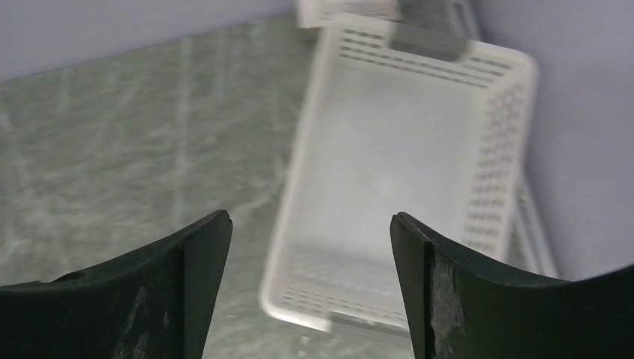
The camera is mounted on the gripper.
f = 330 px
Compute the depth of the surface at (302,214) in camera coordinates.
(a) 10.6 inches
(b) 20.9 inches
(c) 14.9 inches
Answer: (c)
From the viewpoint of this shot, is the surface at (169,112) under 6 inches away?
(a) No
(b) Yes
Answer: (a)
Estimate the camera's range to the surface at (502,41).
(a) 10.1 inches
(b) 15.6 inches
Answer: (b)
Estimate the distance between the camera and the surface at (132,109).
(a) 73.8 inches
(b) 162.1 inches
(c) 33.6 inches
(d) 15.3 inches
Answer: (d)
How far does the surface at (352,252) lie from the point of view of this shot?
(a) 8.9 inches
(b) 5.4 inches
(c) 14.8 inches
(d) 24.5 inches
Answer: (c)
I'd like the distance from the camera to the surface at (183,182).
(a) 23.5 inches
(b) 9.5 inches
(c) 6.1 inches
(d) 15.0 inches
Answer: (d)
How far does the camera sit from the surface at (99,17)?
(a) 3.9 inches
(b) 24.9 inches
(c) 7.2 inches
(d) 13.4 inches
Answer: (d)
